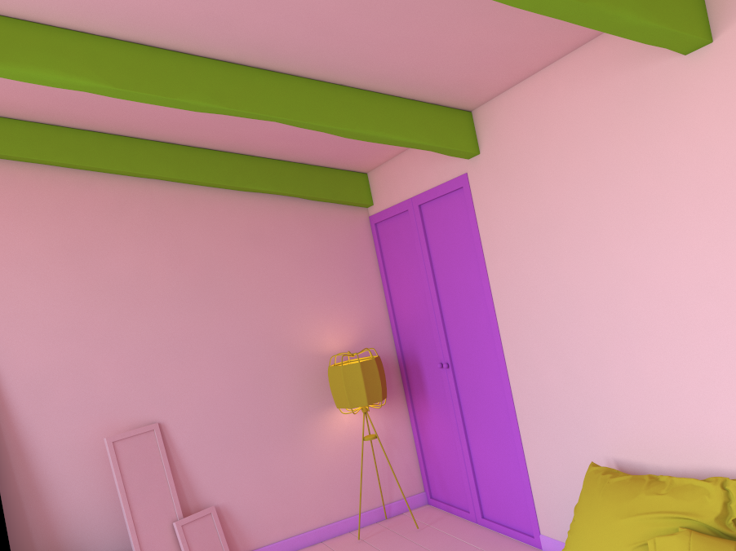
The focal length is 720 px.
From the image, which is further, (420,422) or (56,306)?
(420,422)

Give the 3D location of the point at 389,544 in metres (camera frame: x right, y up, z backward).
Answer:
(0.17, -2.06, -5.50)

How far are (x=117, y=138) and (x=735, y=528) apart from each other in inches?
186

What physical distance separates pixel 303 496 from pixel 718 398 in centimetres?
360

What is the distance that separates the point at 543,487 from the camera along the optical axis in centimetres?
464

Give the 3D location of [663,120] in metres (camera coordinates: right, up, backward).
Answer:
(1.35, 0.71, -3.28)

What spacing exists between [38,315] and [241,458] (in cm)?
185

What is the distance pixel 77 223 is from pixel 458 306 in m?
2.88

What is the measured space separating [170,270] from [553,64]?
10.7 feet

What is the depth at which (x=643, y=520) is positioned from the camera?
3.18 meters

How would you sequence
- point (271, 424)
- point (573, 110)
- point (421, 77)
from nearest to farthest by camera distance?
point (573, 110), point (421, 77), point (271, 424)

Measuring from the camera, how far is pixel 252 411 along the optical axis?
5.79 meters

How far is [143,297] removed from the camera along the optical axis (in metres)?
5.56

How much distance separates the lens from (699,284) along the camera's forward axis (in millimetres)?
3244

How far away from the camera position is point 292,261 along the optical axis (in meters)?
6.05

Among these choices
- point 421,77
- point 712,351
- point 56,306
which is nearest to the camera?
point 712,351

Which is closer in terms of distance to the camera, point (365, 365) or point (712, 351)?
point (712, 351)

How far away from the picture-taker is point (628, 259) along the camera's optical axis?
3.62 m

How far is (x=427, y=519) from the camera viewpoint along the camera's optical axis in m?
5.88

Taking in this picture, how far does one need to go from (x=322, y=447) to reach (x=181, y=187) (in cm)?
240

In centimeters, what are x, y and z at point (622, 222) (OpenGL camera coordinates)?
(128, 26, -361)

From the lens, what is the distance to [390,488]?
20.3ft

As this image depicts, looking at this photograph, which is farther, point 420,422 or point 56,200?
point 420,422
